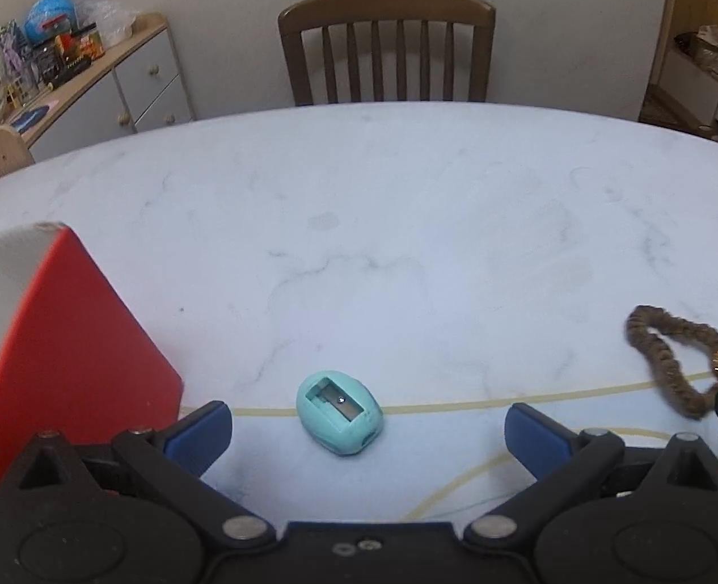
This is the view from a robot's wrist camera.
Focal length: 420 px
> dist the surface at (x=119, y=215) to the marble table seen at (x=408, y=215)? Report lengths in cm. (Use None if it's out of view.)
roughly 23.2cm
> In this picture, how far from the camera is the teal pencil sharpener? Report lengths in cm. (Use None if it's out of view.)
roughly 16.8cm
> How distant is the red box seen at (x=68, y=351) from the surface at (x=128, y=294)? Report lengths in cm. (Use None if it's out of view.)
roughly 14.4cm
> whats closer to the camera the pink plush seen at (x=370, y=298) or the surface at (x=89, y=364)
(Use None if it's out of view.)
None
